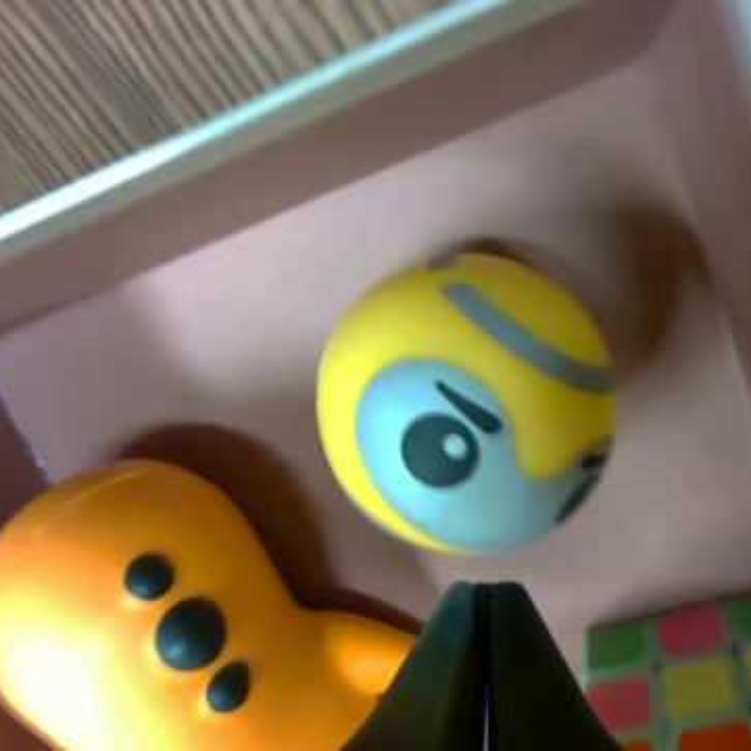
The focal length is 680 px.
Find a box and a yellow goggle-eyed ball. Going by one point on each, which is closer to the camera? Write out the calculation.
Box: at (587, 132), depth ~ 14.6 cm
Yellow goggle-eyed ball: at (466, 366), depth ~ 10.9 cm
Comparison: 10.9 < 14.6
Closer: yellow goggle-eyed ball
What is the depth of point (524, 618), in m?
0.080
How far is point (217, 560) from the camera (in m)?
0.148
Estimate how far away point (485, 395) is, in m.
0.109
